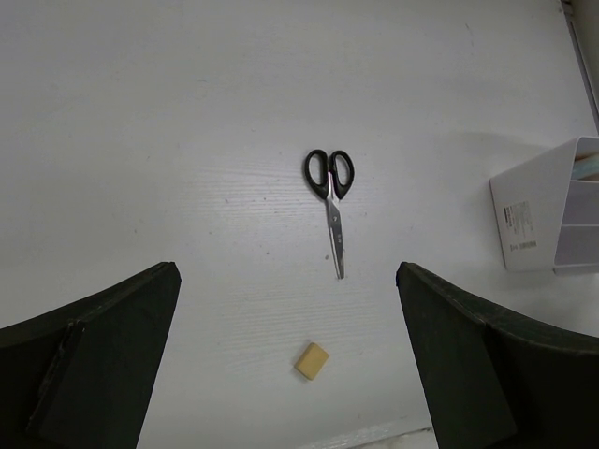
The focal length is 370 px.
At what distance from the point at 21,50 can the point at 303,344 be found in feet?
1.374

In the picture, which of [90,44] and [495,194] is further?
[495,194]

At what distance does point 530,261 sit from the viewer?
479 millimetres

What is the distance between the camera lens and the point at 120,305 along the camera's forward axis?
0.334 feet

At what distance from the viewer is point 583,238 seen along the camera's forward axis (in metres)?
0.481

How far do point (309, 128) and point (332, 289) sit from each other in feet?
0.657

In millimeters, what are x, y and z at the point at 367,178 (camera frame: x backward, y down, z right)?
(-471, -66, 84)

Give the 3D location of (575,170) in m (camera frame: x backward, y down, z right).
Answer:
(-0.472, -0.077, 0.356)

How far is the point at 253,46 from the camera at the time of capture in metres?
0.457

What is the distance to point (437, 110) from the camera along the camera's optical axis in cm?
53.8

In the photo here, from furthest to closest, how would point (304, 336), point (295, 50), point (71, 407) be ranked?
point (295, 50)
point (304, 336)
point (71, 407)

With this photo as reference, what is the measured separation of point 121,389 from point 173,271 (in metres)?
0.051

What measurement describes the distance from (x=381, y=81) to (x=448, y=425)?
0.496 metres

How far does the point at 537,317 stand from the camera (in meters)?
0.516

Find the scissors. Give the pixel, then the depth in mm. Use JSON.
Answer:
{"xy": [332, 221], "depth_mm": 438}

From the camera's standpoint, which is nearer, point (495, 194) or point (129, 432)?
point (129, 432)

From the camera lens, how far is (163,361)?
0.348 metres

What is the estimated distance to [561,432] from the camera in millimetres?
62

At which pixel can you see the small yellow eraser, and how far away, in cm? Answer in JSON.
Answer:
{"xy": [314, 359], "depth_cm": 38.7}
